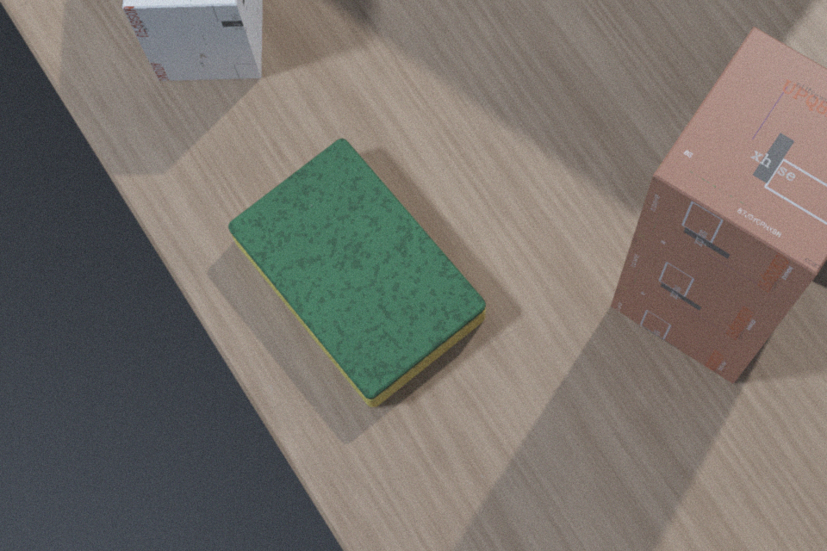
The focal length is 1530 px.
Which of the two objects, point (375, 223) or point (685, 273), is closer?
point (685, 273)

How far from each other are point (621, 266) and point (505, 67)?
0.401 feet

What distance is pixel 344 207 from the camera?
750mm

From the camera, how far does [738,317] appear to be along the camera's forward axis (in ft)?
2.147

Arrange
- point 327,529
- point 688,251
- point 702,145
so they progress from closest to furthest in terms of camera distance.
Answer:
point 702,145 → point 688,251 → point 327,529

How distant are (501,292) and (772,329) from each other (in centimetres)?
16.1

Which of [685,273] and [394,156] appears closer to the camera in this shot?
[685,273]

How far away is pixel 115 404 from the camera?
5.360 feet

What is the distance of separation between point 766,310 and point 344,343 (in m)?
0.207

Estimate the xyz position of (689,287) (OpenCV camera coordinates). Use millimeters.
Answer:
(119, 5, 660)

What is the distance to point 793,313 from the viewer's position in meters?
0.753

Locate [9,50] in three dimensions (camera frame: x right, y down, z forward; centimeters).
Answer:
(-46.4, -25.8, 175.5)

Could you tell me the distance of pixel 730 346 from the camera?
2.284ft

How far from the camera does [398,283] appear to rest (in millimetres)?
738

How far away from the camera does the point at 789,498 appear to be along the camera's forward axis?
2.389ft

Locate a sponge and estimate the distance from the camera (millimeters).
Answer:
(357,271), 740 millimeters

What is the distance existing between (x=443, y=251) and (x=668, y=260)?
154 mm

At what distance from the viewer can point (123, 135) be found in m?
0.793
